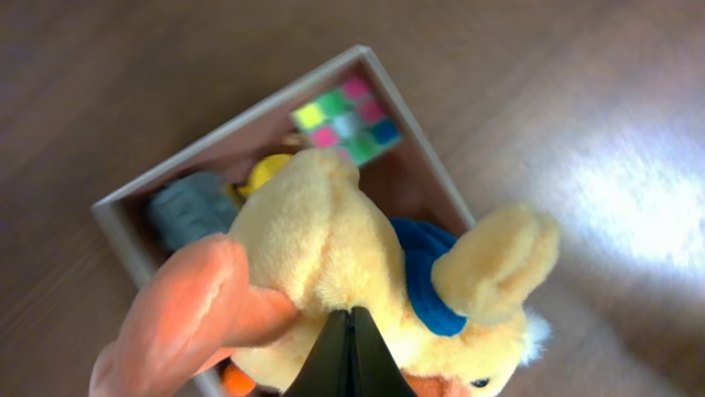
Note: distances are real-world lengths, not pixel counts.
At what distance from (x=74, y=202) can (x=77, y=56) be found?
0.418 ft

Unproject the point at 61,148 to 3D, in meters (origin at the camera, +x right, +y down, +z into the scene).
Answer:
(-0.254, -0.044, 0.308)

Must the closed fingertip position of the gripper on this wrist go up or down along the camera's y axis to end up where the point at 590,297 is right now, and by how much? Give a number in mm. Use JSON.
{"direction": "down", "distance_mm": 53}

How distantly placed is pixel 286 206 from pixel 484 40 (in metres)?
0.286

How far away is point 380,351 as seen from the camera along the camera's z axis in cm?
6.8

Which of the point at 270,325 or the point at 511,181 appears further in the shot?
the point at 511,181

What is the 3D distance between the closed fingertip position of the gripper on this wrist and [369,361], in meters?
0.031

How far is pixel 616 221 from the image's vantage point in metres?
0.316

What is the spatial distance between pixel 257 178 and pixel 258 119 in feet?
0.219

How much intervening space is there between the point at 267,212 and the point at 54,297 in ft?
1.016

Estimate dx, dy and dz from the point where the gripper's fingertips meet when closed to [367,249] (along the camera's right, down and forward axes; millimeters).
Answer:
(5, -18, 16)

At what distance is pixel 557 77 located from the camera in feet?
1.042

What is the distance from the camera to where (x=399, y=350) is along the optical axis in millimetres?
122

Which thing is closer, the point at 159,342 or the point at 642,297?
the point at 159,342

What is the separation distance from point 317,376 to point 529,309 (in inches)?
12.04

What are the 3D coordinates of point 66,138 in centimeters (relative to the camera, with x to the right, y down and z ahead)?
(-25.0, -5.3, 30.8)

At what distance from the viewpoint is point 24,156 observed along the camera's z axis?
12.08 inches

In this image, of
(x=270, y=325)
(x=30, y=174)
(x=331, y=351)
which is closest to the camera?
(x=331, y=351)

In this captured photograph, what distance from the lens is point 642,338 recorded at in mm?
313

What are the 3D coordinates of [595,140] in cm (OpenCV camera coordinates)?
(21.6, -5.2, 31.7)

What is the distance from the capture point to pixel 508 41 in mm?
317

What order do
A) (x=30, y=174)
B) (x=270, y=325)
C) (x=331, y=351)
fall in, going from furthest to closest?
(x=30, y=174), (x=270, y=325), (x=331, y=351)

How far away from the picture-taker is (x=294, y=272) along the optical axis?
0.340 feet

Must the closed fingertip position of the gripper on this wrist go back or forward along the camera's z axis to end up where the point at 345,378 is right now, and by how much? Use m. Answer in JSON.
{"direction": "back", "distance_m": 0.031}

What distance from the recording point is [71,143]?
1.010ft

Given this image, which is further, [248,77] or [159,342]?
[248,77]
